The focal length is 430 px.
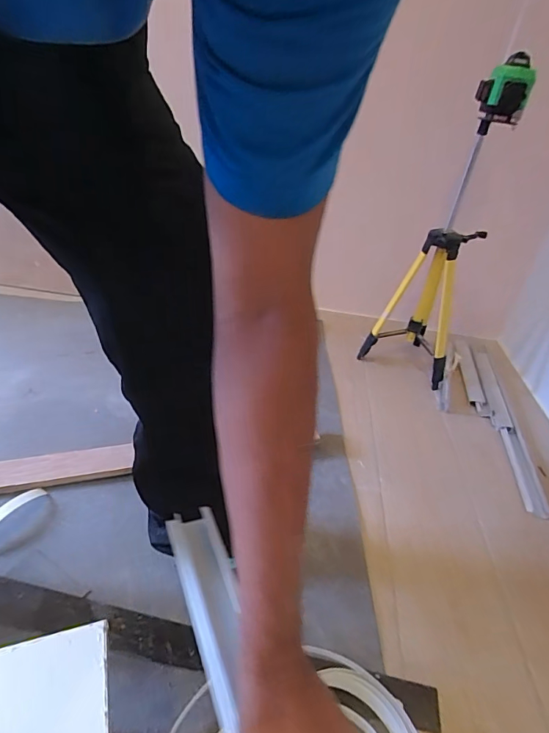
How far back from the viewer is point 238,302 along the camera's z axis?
316mm

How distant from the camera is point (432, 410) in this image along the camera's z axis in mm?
1164

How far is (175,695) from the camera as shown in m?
0.58

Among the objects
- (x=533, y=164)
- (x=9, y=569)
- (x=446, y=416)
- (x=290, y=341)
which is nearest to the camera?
(x=290, y=341)

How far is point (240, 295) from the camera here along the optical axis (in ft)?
1.03

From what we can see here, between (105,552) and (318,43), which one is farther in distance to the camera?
(105,552)

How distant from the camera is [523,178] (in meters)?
1.29

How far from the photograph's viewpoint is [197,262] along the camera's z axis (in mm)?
506

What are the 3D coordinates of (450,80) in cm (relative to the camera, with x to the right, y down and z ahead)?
(47.9, -77.8, 116.3)

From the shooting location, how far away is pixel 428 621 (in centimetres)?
70.5

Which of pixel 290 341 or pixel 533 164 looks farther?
pixel 533 164

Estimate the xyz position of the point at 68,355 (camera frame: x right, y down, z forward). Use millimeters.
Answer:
(-564, -29, 1170)

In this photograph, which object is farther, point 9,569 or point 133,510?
point 133,510

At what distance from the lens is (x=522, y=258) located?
1269 millimetres

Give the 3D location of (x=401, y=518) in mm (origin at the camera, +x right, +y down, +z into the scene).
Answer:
(259, 309, 870)

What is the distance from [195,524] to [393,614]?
0.45 metres

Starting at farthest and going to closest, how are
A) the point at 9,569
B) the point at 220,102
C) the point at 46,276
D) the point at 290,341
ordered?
the point at 46,276, the point at 9,569, the point at 290,341, the point at 220,102

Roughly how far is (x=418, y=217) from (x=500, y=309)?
0.41 m

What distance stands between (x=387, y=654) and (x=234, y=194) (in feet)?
2.31

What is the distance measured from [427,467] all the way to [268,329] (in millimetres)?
834

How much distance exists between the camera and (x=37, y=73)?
0.45 m

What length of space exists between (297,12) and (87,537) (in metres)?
0.81

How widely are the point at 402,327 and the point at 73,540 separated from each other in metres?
1.00
